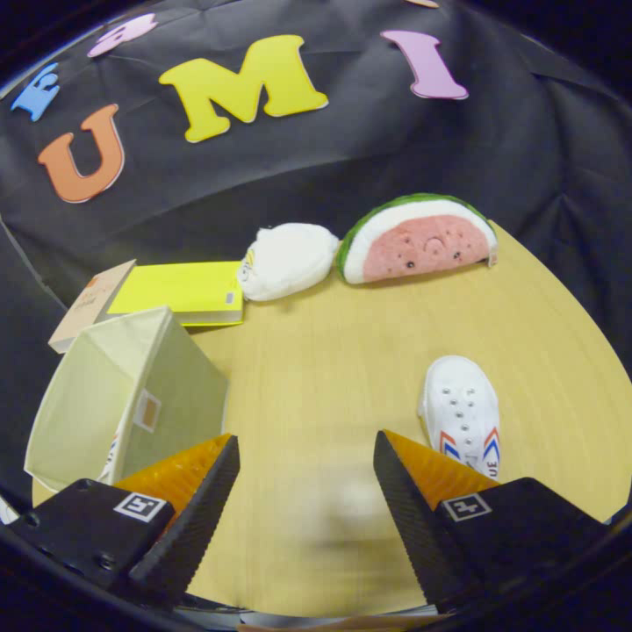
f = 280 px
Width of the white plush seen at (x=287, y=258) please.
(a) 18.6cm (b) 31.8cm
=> a
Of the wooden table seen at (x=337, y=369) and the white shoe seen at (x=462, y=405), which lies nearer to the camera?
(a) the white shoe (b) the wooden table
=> a
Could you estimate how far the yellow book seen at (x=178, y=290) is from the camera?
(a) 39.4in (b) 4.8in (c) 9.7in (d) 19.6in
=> d
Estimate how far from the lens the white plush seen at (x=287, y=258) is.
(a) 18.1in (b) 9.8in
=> a
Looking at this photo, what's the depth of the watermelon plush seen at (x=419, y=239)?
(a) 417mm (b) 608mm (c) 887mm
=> a
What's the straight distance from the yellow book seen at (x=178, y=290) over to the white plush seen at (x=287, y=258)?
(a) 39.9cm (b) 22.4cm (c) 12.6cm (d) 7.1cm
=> b
